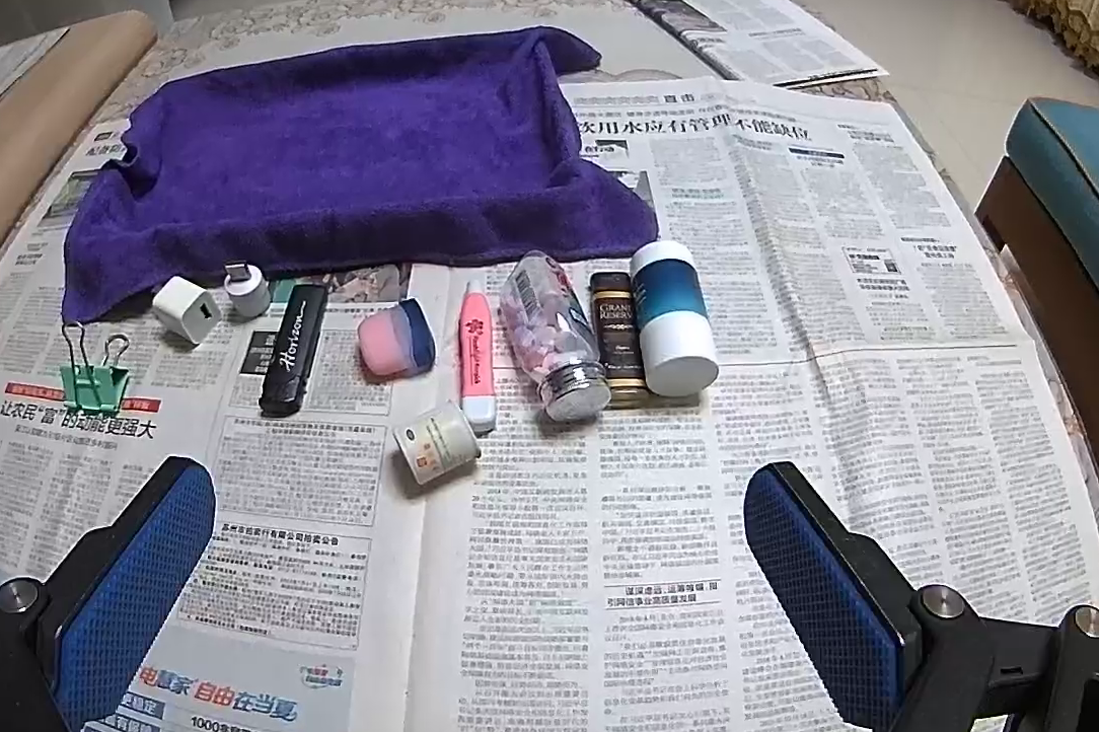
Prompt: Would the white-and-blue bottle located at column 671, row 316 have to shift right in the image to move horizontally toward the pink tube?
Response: no

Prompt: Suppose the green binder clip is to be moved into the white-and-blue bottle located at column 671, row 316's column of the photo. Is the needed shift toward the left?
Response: no

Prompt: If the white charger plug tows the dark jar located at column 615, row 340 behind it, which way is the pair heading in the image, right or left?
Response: left

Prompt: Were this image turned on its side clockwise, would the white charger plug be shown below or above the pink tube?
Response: above

